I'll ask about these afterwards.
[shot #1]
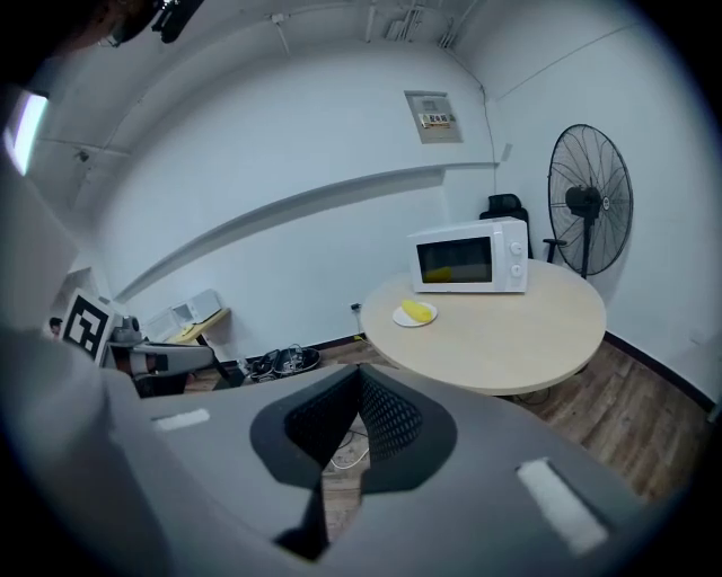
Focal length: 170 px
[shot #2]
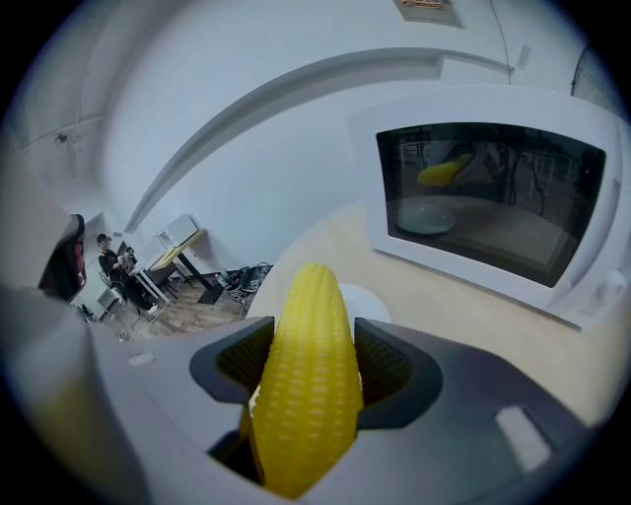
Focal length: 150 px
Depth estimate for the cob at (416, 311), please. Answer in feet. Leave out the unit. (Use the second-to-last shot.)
1.7
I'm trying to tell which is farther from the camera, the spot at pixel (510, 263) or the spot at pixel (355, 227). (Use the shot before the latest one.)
spot at pixel (355, 227)
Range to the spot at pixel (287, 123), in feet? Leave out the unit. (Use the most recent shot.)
2.6
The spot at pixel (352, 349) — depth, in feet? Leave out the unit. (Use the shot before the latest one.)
5.3
